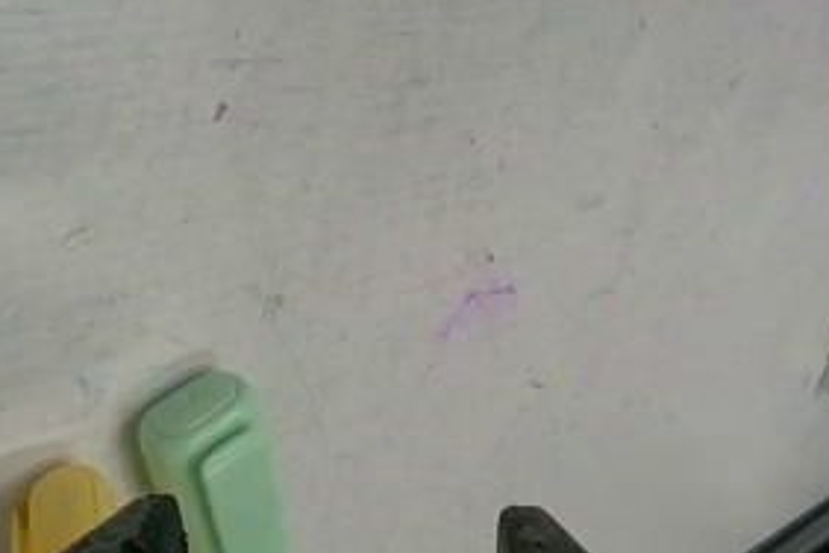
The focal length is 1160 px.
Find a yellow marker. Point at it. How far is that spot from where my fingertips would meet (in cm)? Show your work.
Where the fingertips would meet: pixel (336, 529), depth ≈ 14.9 cm
Yellow marker: pixel (69, 498), depth ≈ 19.7 cm
Ahead = object depth - fingertip depth = 19.7 - 14.9 = 4.8 cm
Right of the fingertips ≈ -4.7 cm
Down from the fingertips ≈ 0.0 cm
Total distance = √(ahead² + right² + down²) = √(4.8² + (-4.7)² + 0.0²) = 6.7 cm
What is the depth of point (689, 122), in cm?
30.3
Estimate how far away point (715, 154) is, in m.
0.324
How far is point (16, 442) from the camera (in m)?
0.196
